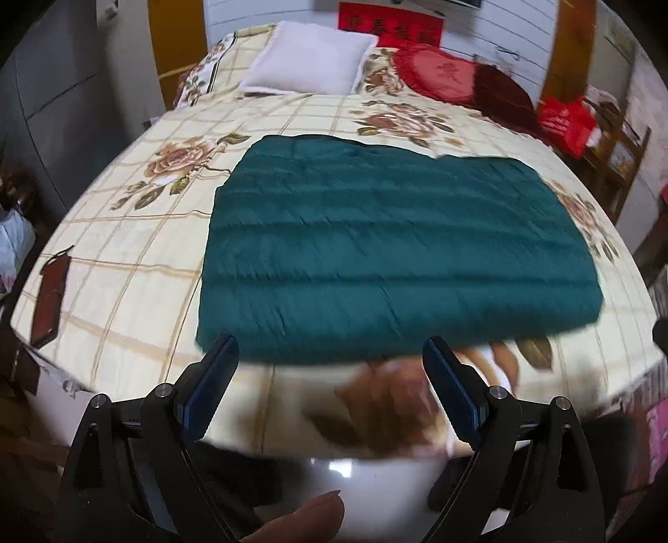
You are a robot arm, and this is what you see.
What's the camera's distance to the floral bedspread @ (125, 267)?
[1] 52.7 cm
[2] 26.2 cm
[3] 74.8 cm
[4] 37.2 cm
2
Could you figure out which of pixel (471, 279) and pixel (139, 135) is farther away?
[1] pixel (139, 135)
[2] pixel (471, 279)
1
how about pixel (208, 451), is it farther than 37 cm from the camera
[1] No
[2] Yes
1
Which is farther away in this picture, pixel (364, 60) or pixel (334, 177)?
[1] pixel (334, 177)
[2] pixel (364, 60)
2
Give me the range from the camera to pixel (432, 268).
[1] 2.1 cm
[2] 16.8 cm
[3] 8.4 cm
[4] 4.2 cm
2
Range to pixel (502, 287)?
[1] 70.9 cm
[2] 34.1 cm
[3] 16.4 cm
3
